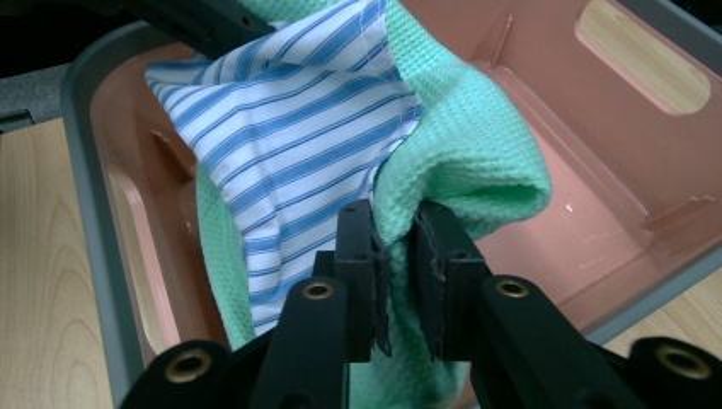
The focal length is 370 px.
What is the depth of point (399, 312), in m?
0.09
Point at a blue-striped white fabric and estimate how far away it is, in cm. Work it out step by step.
Location: (293, 113)
Edge pixels: (221, 192), (419, 105)
Size in pixels = sqrt((419 - 221)^2 + (192 - 105)^2) = 216 px
Real size ≈ 5.8 cm
Depth = focal length * real size / size in pixels = 370 * 5.8 / 216 = 9.9 cm
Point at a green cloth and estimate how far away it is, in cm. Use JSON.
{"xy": [467, 162], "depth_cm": 8.7}
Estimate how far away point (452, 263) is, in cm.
7.0
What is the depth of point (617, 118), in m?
0.22
